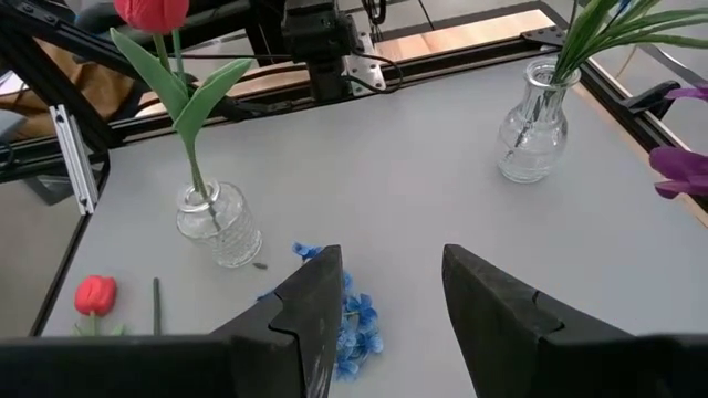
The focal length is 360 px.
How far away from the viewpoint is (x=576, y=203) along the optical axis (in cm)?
40.0

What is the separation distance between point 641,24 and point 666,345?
333 mm

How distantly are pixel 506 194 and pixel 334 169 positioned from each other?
8.53 inches

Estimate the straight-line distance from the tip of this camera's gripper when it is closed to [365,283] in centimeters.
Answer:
27.5

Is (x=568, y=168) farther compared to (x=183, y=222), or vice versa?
(x=568, y=168)

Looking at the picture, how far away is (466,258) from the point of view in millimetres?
92

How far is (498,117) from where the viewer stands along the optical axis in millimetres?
498

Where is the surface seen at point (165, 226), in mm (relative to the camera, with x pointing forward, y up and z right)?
(460, -33, -249)

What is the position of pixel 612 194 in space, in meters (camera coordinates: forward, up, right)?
(0.401, 0.008, 0.287)

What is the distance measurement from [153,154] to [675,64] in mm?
2545

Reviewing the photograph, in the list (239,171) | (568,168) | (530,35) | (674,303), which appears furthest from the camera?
(530,35)

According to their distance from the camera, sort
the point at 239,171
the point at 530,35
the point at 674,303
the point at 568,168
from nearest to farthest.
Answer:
the point at 674,303 → the point at 568,168 → the point at 239,171 → the point at 530,35

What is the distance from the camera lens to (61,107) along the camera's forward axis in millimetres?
480

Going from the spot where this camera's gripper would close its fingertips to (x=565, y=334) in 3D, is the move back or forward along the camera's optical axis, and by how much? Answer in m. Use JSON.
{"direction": "back", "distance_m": 0.052}

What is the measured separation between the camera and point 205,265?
1.360ft

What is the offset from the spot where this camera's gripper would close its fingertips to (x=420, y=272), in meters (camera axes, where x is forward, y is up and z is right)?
(0.265, -0.056, 0.055)

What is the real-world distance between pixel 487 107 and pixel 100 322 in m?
0.553

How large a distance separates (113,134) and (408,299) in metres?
0.513

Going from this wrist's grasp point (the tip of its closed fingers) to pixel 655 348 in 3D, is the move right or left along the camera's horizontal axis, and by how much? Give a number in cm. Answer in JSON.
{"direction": "right", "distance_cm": 2.1}

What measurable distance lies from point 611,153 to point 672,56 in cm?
227.4

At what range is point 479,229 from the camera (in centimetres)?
39.7

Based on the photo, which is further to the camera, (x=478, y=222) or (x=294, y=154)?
(x=294, y=154)

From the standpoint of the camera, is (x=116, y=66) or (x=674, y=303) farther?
(x=116, y=66)

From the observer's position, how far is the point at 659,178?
405 millimetres

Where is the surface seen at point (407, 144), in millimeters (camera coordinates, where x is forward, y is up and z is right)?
(491, 77, 67)

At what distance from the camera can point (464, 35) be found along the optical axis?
0.637 m

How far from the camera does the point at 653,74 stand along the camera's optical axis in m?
1.929
